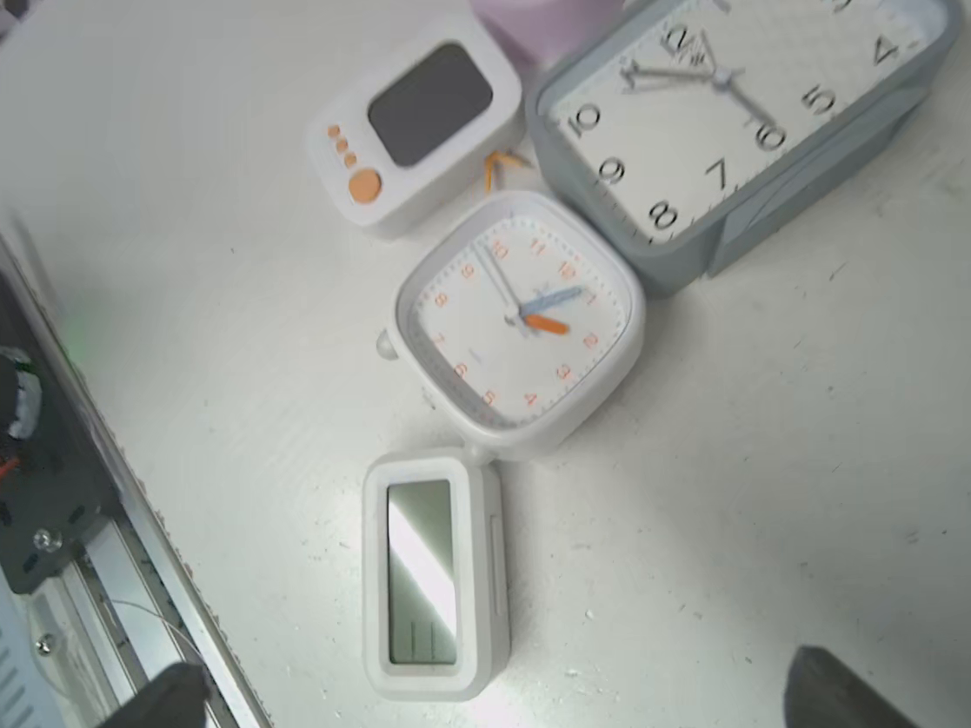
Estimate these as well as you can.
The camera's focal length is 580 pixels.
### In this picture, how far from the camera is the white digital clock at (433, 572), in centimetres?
23.4cm

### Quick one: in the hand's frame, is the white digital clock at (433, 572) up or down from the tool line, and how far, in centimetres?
9.2cm down

